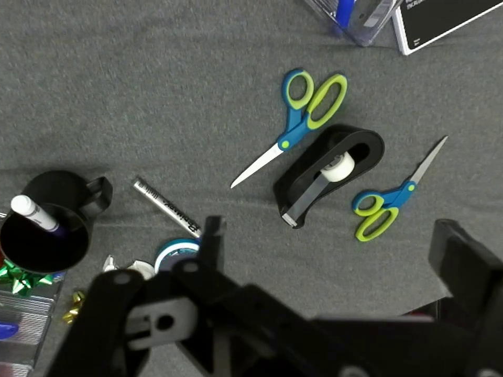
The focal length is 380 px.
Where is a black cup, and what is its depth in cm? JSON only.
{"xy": [53, 189], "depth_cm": 40.1}
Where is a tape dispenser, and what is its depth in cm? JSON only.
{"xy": [287, 184], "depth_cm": 51.0}
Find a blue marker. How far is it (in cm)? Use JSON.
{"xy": [164, 205], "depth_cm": 50.6}
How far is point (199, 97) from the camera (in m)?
0.468
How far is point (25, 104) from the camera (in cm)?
42.2
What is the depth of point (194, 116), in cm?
47.6
